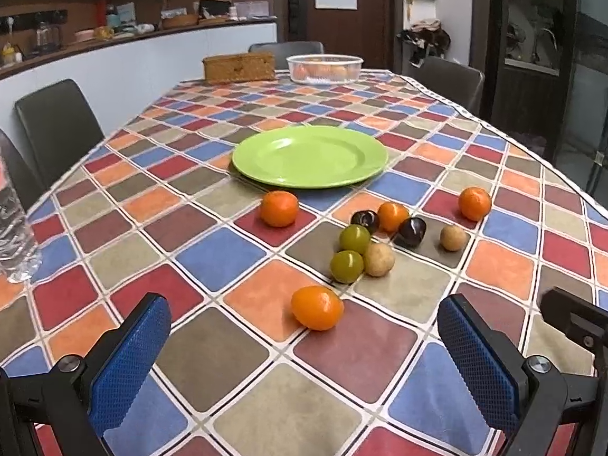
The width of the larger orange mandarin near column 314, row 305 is 37mm.
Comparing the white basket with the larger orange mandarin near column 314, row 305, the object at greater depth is the white basket.
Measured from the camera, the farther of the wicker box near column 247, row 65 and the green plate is the wicker box.
